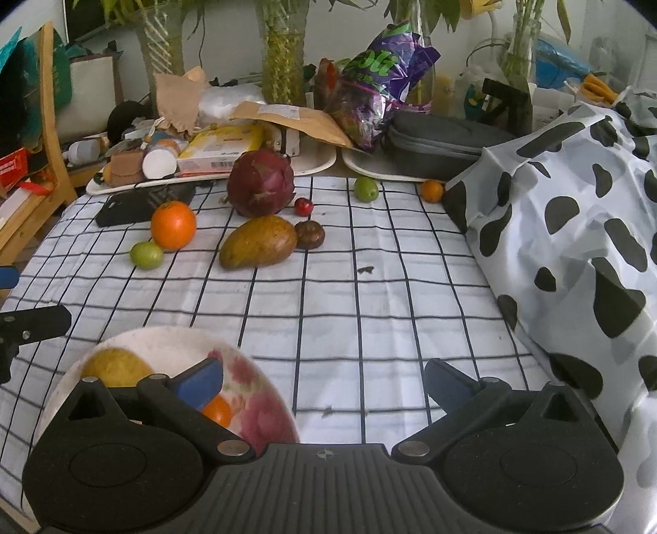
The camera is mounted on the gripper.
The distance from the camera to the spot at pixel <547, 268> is 9.1 in.
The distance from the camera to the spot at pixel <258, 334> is 9.4 in.
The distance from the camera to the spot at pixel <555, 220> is 9.6 in.
